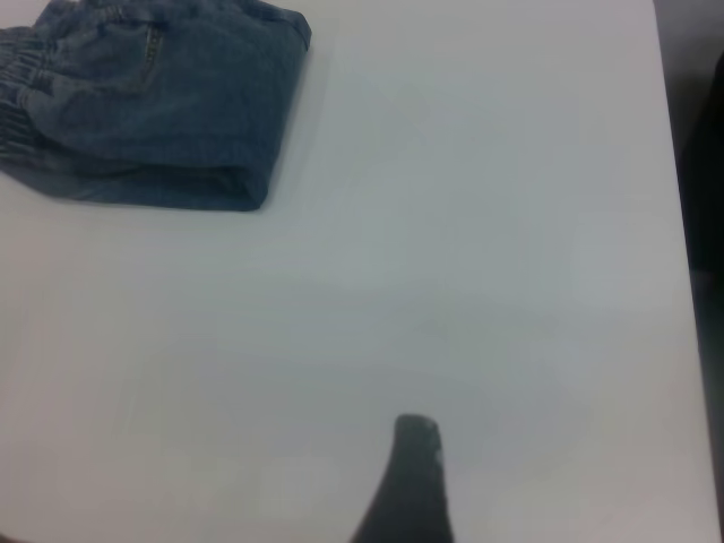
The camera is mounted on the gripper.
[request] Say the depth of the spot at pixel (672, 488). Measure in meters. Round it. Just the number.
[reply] 0.41
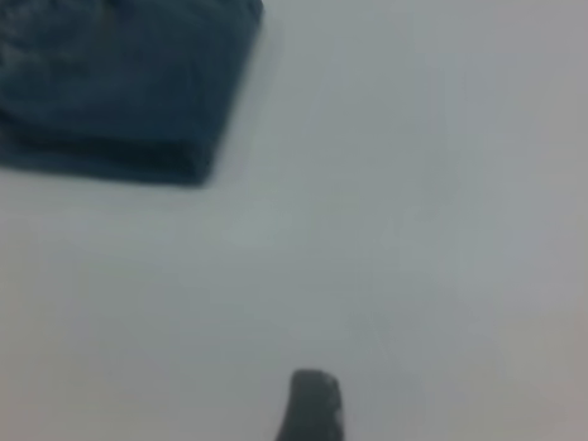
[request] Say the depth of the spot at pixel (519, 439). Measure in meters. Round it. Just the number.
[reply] 0.45
